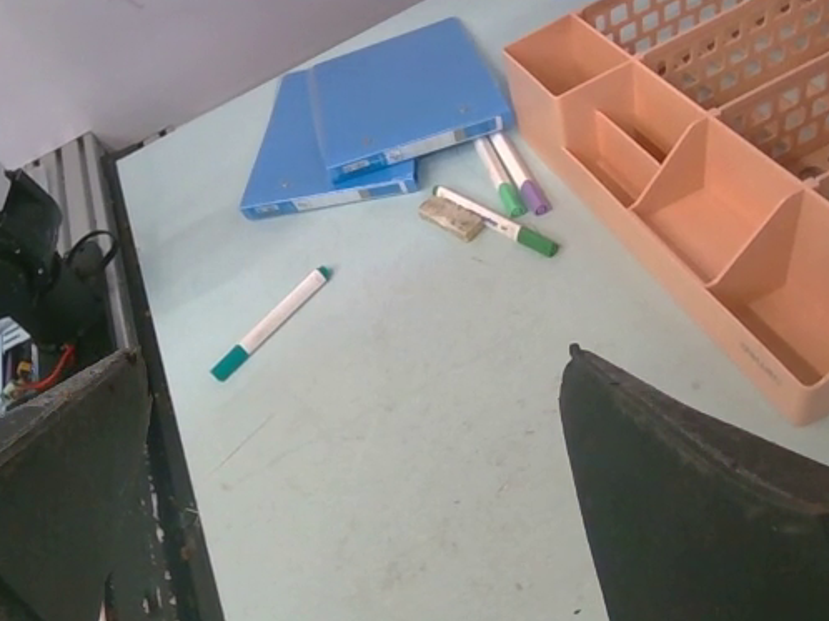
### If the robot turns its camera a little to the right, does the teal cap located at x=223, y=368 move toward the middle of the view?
No.

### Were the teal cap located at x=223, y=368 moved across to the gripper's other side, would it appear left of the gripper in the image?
No.

